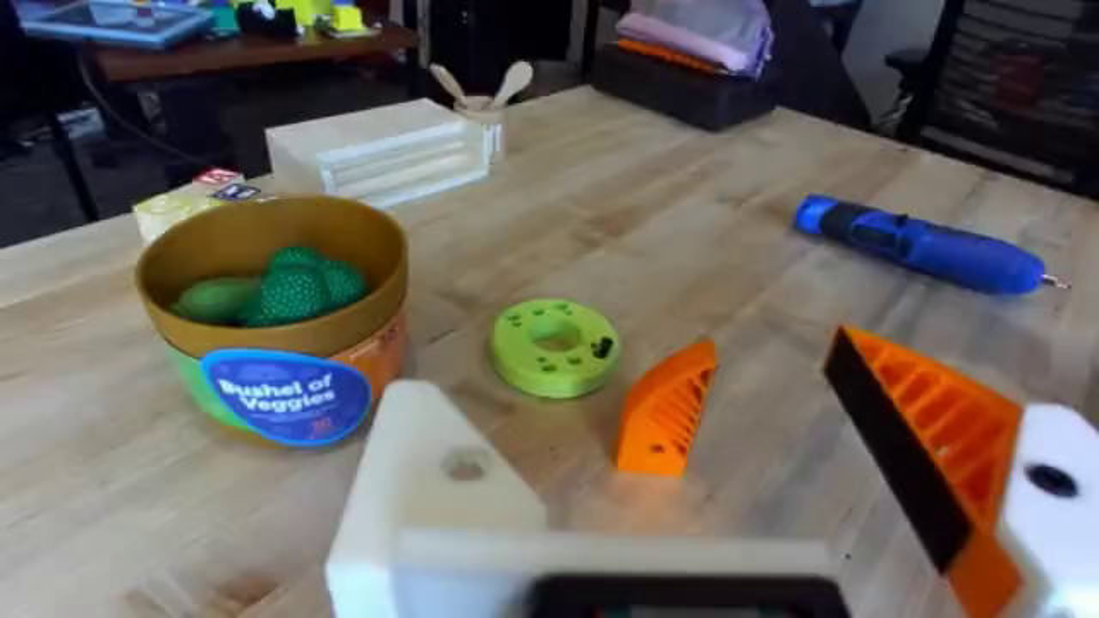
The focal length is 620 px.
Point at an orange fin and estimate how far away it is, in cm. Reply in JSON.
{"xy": [929, 428], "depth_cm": 13.2}
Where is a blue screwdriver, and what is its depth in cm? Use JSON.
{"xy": [921, 244], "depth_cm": 55.8}
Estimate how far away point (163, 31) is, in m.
1.289
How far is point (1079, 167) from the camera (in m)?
1.514
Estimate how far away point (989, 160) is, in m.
1.622
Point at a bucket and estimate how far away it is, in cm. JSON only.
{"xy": [275, 318], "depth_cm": 30.1}
